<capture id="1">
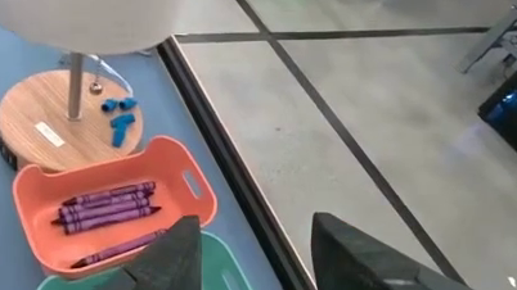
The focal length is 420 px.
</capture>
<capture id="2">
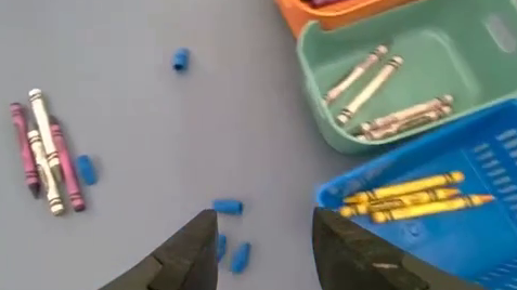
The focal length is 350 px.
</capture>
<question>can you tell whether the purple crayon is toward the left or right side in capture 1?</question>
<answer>left</answer>
